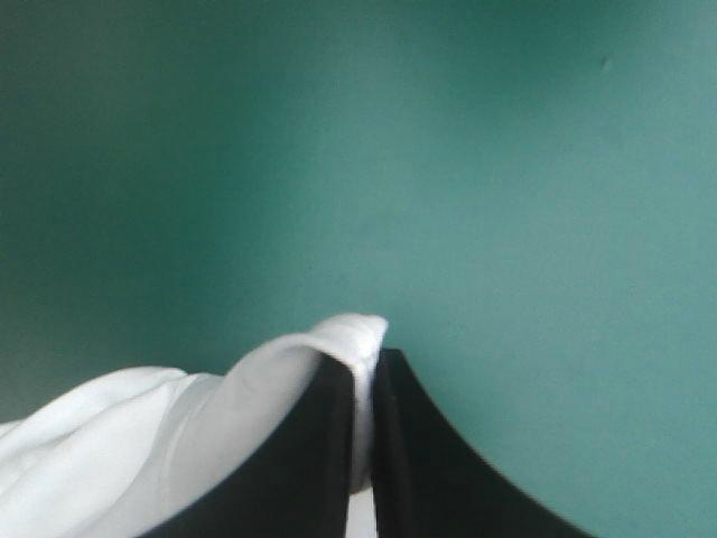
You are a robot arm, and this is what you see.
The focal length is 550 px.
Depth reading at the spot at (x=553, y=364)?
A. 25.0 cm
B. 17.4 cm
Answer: A
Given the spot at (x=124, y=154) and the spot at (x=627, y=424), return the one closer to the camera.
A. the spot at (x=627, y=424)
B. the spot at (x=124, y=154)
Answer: A
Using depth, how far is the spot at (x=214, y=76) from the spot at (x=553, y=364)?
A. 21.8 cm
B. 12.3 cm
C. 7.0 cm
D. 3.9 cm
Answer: A
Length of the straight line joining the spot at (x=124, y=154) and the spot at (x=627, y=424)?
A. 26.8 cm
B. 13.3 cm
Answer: A
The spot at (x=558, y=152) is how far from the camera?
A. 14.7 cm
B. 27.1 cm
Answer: B
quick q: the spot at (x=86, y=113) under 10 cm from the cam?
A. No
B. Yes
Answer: A
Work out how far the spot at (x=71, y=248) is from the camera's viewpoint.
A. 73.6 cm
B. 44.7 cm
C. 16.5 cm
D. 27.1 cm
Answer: D
